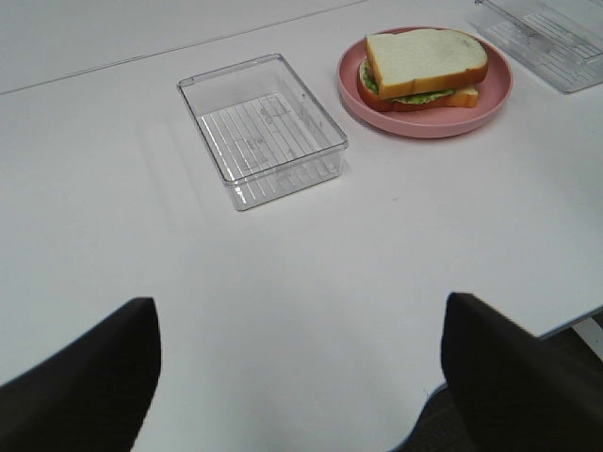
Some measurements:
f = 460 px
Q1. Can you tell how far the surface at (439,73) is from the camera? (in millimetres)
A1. Somewhere near 529mm.

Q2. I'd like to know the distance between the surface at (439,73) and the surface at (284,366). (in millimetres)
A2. My estimate is 363mm.

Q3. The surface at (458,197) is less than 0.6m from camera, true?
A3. Yep.

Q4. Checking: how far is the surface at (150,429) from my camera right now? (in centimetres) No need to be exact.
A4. 34cm.

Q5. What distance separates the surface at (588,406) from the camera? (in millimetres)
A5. Approximately 70mm.

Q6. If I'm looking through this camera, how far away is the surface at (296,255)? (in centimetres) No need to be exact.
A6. Somewhere near 44cm.

